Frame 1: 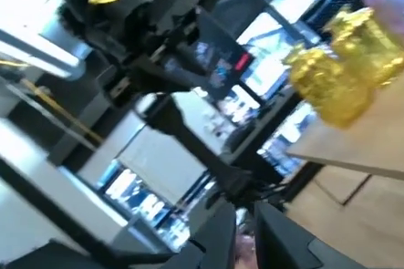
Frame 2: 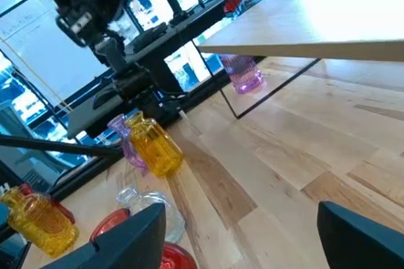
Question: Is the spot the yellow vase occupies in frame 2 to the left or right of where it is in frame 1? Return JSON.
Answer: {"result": "left"}

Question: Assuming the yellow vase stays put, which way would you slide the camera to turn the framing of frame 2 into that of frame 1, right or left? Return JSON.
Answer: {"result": "left"}

